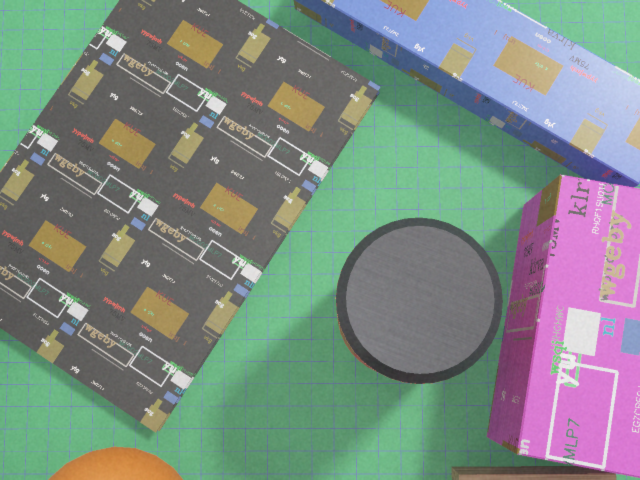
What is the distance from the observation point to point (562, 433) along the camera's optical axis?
0.366m

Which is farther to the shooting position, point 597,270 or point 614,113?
point 614,113

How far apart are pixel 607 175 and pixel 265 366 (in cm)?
20.4

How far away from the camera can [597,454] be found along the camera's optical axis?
0.364 metres

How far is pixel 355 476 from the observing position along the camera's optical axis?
44.3 cm

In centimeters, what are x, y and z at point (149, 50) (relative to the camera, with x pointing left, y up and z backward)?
(9.4, 10.4, -46.7)

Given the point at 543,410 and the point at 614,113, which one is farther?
the point at 614,113

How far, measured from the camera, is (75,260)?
452mm

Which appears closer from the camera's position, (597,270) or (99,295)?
(597,270)

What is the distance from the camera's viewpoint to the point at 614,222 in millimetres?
377

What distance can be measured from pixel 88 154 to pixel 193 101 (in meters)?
0.064

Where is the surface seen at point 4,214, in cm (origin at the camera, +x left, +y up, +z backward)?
(17.0, 1.4, -45.6)

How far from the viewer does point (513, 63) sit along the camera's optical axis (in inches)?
17.07

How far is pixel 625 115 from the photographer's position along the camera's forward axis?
0.428m

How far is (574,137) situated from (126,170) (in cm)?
23.5

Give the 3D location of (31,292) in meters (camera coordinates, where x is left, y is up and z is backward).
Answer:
(0.153, -0.028, -0.450)

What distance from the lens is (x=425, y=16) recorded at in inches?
17.25

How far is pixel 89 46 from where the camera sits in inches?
18.42

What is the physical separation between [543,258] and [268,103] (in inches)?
6.74

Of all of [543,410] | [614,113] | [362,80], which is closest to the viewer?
[543,410]

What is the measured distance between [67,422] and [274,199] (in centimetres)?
16.1

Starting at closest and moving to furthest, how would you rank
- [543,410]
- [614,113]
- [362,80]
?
[543,410] < [614,113] < [362,80]

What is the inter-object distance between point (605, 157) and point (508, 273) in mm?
78
